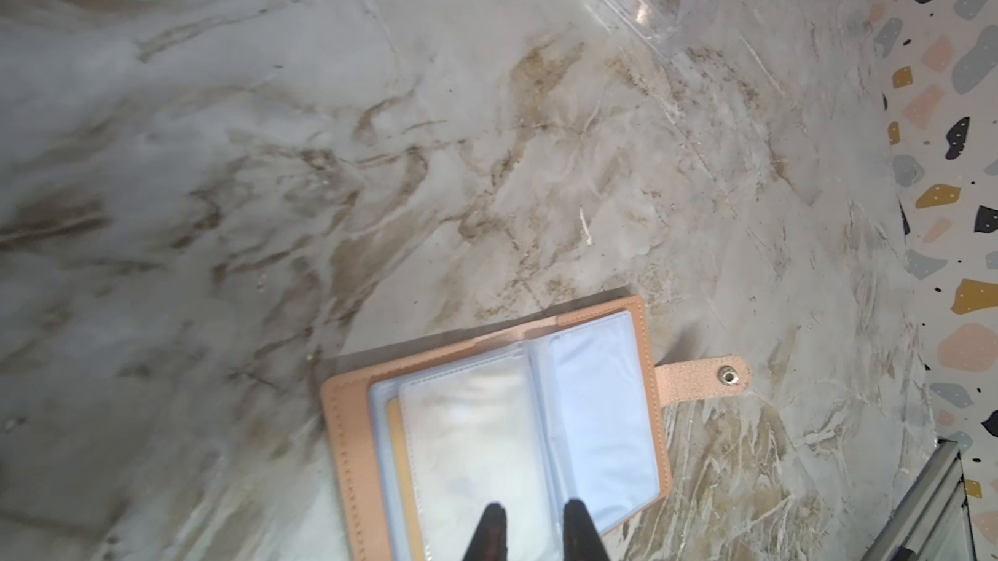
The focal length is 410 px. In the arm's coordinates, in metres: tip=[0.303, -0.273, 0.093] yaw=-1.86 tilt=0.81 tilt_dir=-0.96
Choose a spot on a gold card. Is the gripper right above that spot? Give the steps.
Gold card: at (399, 448)
Going straight down, the gripper lands at: (423, 466)
Gap right in the image: about -0.009 m
Gap up in the image: about 0.007 m
Image right, in the arm's axes = (cos(yaw), sin(yaw)) = (cos(-1.86), sin(-1.86)) = (-0.285, -0.958)
Image up, in the arm's axes = (-sin(yaw), cos(yaw)) = (0.958, -0.285)
Move = gap right * image right + gap up * image up = -0.009 * (-0.285, -0.958) + 0.007 * (0.958, -0.285) = (0.009, 0.007) m
Goal = tip + move = (0.303, -0.273) + (0.009, 0.007) = (0.312, -0.266) m
Length of the move = sqrt(0.009^2 + 0.007^2) = 0.011 m
Lined up (within 0.02 m)? 0.011 < 0.02, so yes
